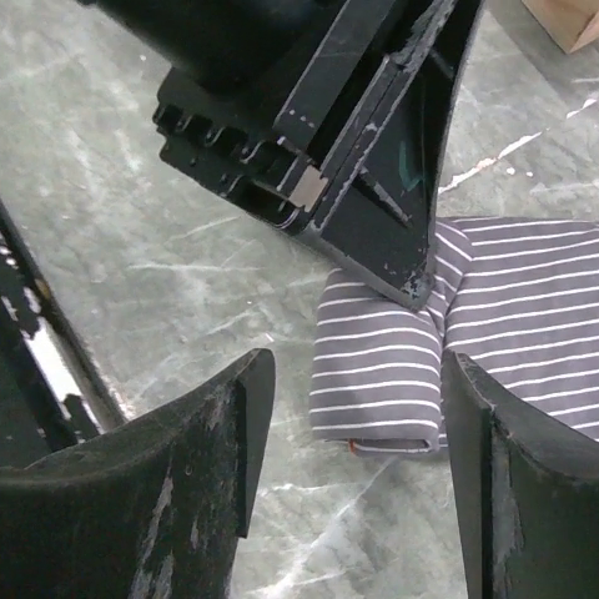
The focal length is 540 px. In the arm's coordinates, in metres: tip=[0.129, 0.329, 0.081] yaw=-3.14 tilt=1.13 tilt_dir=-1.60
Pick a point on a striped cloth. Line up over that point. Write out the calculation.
Striped cloth: pixel (582, 305)
Spot straight below the gripper: (357, 380)
Offset right in the picture ≈ 0.095 m
Offset up in the picture ≈ 0.036 m
Picture right, in the arm's axes = (cos(yaw), sin(yaw)) = (cos(-3.14), sin(-3.14)) = (-1.000, -0.002)
Picture up, in the arm's axes = (-sin(yaw), cos(yaw)) = (0.002, -1.000)
Move = offset right × picture right + offset up × picture up = 0.095 × (-1.000, -0.002) + 0.036 × (0.002, -1.000) = (-0.095, -0.036) m
New position = tip + move = (0.129, 0.329) + (-0.095, -0.036) = (0.034, 0.293) m
Length of the move = √((-0.095)² + (-0.036)²) = 0.102 m
Lined up already (within 0.02 m)? 0.102 ≥ 0.02, so no
